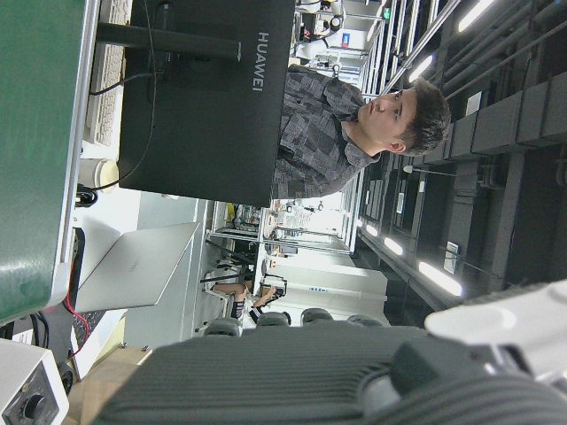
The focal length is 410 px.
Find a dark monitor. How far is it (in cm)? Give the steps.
Position in the image: (215, 137)
Endpoints: (125, 84), (281, 104)
Span in pixels = √((281 − 125)² + (104 − 84)²) = 157 px
True span ≈ 31.3 cm
Depth = focal length × true span ÷ span in pixels = 410 × 31.3 ÷ 157 = 81.7 cm
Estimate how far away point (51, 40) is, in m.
0.315
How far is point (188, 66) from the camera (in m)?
0.781
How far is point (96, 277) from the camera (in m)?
0.887
